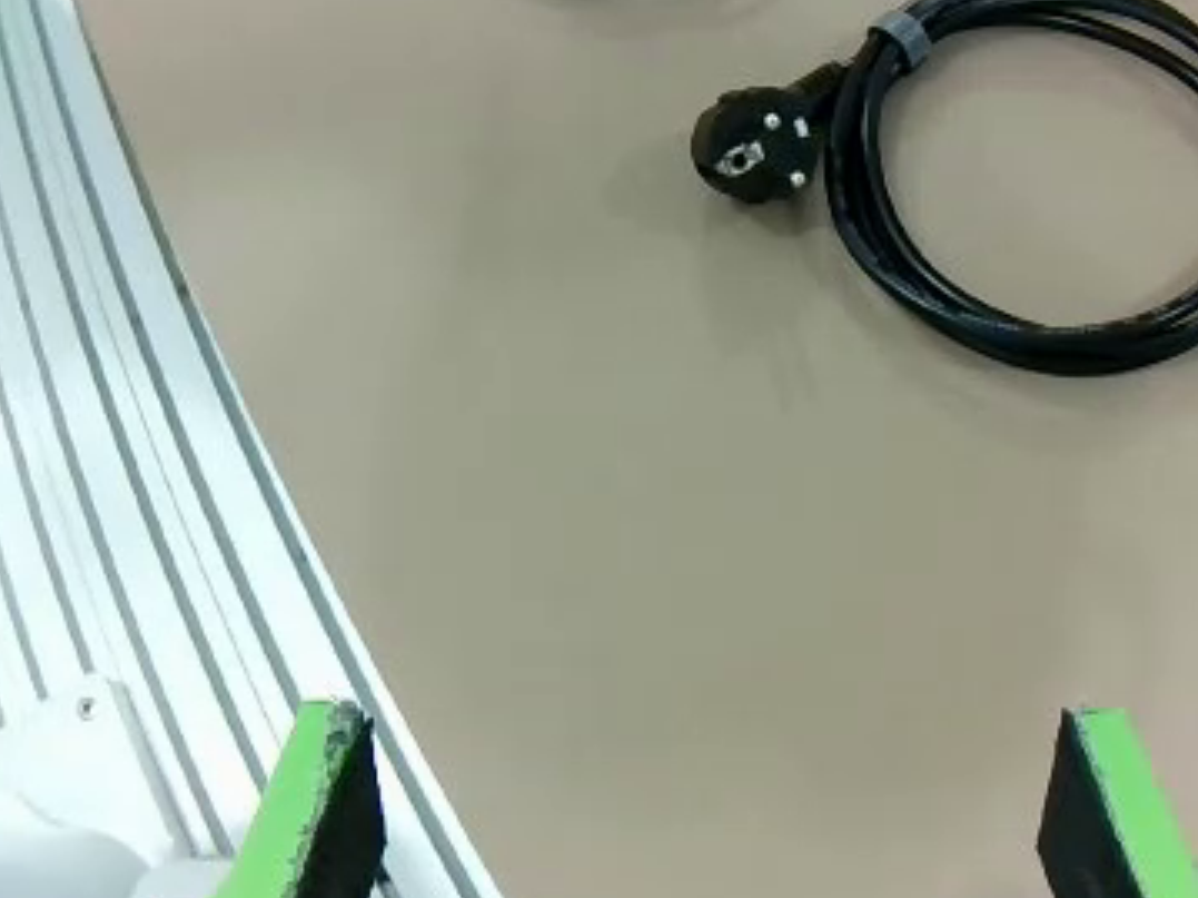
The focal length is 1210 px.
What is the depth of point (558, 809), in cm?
32.5
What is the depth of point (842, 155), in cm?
38.0
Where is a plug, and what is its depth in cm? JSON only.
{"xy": [755, 141], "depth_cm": 37.5}
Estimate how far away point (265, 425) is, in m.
0.385
